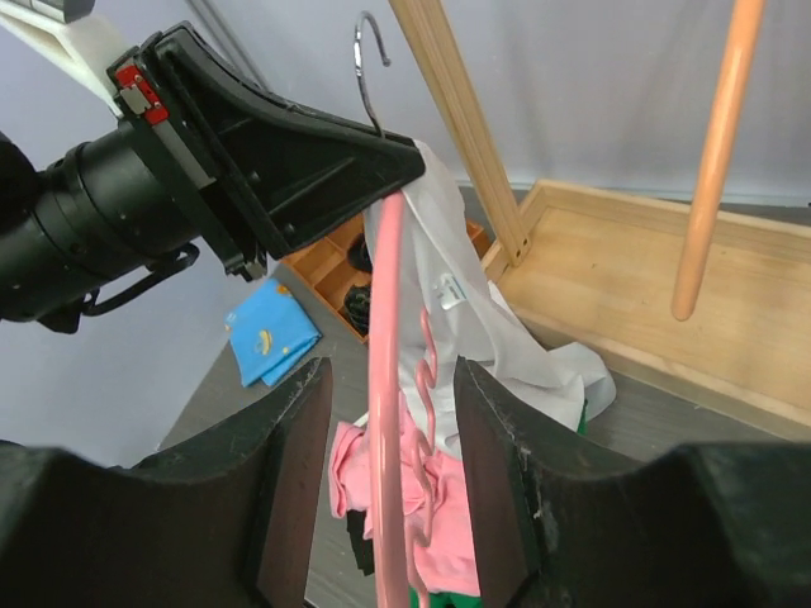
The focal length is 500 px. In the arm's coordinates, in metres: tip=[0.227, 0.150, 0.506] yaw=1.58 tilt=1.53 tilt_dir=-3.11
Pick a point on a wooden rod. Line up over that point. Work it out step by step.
Wooden rod: pixel (714, 180)
Going straight down, the gripper lands at: (581, 593)
Error right in the picture ≈ 0.130 m
Error up in the picture ≈ 0.108 m
Picture right, in the arm's axes = (cos(yaw), sin(yaw)) = (cos(1.58), sin(1.58)) = (-0.009, 1.000)
Picture up, in the arm's axes = (-sin(yaw), cos(yaw)) = (-1.000, -0.009)
Move = error right × picture right + error up × picture up = 0.130 × (-0.009, 1.000) + 0.108 × (-1.000, -0.009) = (-0.109, 0.129) m
Target = tip + move = (0.227, 0.150) + (-0.109, 0.129) = (0.118, 0.279) m
Length of the move = √((-0.109)² + 0.129²) = 0.169 m
Lined up already (within 0.02 m)? 0.169 ≥ 0.02, so no
